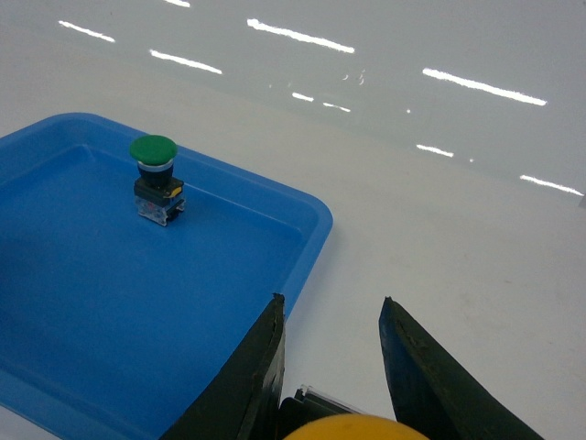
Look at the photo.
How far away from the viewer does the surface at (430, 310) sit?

33.0 cm.

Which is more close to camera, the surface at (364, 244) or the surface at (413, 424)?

The surface at (413, 424) is the nearer one.

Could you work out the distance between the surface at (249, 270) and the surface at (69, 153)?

I'd say 25.0 cm.

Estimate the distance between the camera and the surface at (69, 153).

The surface at (69, 153) sits about 39.9 cm away.

